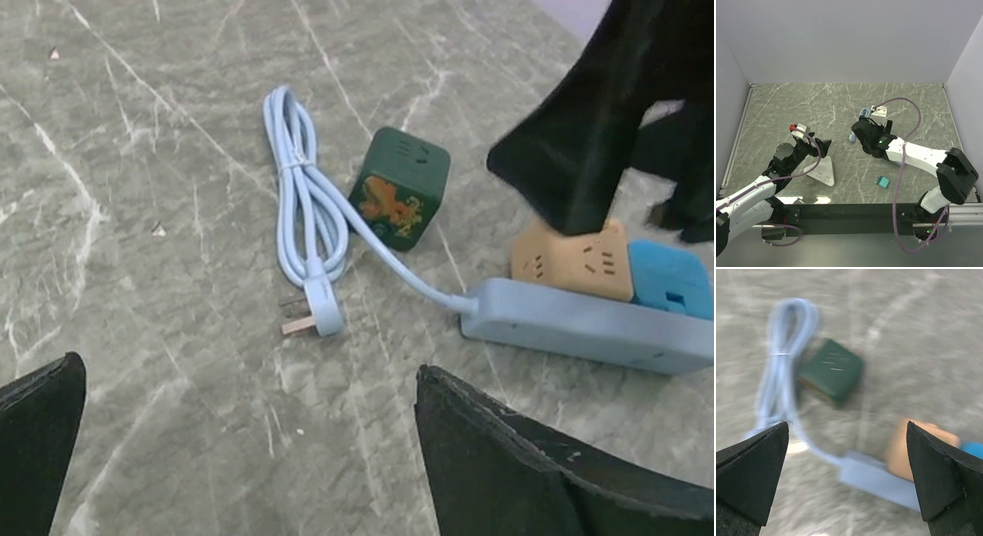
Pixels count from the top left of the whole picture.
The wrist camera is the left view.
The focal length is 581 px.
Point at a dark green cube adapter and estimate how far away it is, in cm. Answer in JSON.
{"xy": [399, 192], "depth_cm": 37.8}
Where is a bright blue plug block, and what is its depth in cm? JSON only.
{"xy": [674, 282], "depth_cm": 39.5}
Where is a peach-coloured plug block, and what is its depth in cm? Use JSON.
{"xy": [571, 258], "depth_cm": 36.5}
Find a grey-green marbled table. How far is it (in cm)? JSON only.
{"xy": [23, 169], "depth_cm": 38.4}
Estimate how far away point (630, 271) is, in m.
0.389
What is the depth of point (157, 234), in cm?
37.8
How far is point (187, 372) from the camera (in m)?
0.326
